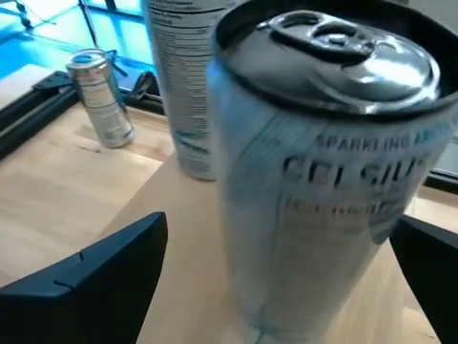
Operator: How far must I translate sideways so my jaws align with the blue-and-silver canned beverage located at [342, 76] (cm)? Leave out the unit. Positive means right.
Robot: 0.6
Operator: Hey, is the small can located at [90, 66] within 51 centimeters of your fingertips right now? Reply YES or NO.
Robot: YES.
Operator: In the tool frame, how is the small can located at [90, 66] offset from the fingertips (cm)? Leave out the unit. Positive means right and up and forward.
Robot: [-22.2, 4.4, 31.2]
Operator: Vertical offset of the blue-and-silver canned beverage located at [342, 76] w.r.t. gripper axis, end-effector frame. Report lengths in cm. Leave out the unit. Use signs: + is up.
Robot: 5.2
